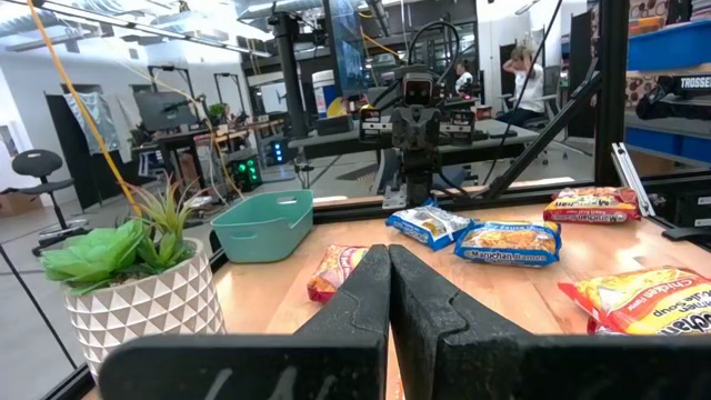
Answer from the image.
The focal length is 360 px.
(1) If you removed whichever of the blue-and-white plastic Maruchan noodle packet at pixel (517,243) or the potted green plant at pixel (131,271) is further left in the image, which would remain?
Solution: the blue-and-white plastic Maruchan noodle packet
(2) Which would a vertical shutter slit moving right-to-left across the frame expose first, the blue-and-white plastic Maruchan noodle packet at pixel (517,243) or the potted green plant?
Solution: the blue-and-white plastic Maruchan noodle packet
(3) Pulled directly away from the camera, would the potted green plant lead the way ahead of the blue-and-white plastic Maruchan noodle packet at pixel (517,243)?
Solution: no
